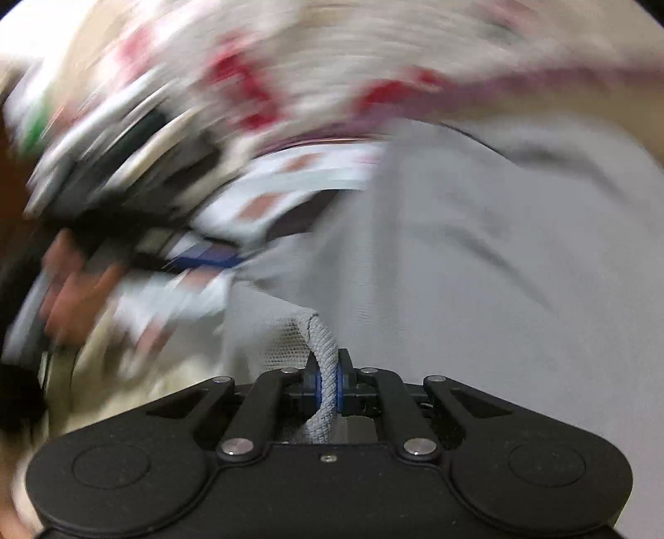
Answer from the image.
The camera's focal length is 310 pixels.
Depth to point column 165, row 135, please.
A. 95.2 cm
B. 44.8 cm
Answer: B
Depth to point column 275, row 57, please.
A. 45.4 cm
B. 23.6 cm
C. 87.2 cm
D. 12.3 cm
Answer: A
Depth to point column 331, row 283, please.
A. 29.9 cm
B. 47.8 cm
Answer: A
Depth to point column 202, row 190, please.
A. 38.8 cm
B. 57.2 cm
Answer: B
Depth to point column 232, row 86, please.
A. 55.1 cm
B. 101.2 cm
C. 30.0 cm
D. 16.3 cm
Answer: A
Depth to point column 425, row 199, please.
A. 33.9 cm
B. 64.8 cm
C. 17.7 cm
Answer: A
